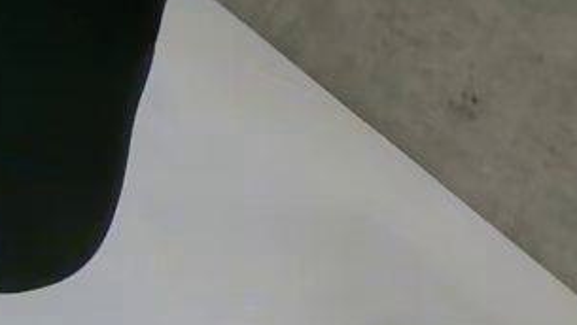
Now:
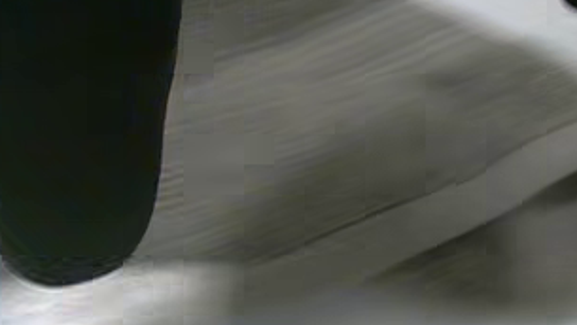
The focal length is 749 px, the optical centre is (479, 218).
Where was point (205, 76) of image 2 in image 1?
out of view
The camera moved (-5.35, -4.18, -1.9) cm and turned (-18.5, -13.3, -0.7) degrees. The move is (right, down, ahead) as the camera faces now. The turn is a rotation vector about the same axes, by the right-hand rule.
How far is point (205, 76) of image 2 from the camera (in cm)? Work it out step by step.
Match in image 1: out of view, so can't triangulate
Estimated depth ~ 28.9 cm
